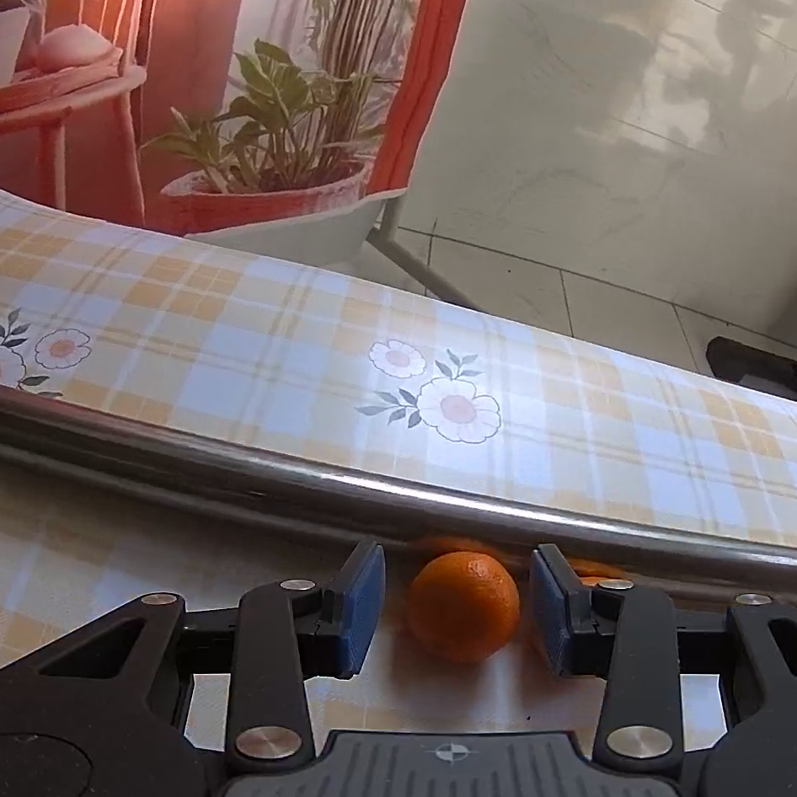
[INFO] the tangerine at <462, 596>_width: 35 mm
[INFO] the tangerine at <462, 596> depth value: 185 mm
